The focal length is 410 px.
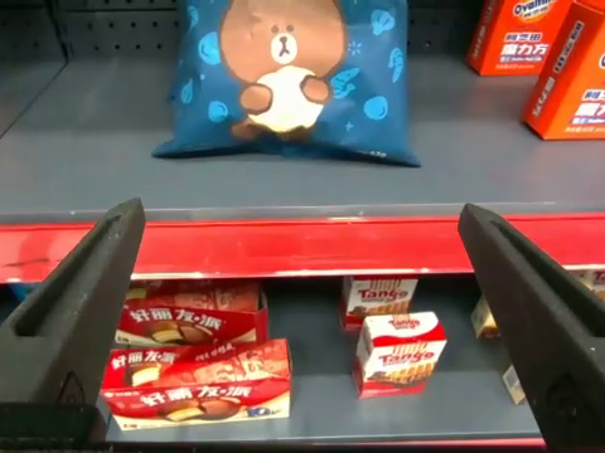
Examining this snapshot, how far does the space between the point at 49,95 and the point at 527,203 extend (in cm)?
45.3

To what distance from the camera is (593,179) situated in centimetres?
31.7

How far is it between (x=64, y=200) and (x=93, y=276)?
0.231 meters

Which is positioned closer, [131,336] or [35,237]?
[35,237]

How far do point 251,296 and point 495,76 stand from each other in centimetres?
41.9

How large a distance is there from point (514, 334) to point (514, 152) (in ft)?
0.942

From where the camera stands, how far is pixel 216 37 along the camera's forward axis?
28.9 cm

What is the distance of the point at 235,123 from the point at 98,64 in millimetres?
280

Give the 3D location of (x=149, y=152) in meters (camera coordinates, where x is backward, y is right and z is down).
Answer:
(-0.332, -0.126, -0.061)

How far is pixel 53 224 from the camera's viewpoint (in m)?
0.268

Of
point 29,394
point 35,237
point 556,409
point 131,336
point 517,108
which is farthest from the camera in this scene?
point 131,336

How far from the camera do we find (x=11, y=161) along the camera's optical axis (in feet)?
1.042

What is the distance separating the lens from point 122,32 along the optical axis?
46.8 cm

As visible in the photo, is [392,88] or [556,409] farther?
[392,88]

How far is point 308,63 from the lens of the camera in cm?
29.6

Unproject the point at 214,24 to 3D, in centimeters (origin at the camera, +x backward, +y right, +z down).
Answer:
(-28.7, -6.2, -14.4)

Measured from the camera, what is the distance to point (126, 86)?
0.430m

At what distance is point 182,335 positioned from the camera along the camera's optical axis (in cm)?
62.1

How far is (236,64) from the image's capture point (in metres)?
0.293

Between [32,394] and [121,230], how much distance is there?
49 mm

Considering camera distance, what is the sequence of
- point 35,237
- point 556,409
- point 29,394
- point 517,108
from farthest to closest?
point 517,108, point 35,237, point 556,409, point 29,394

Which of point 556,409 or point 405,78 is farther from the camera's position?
point 405,78

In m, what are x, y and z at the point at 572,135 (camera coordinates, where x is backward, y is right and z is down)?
(-0.358, 0.228, -0.077)
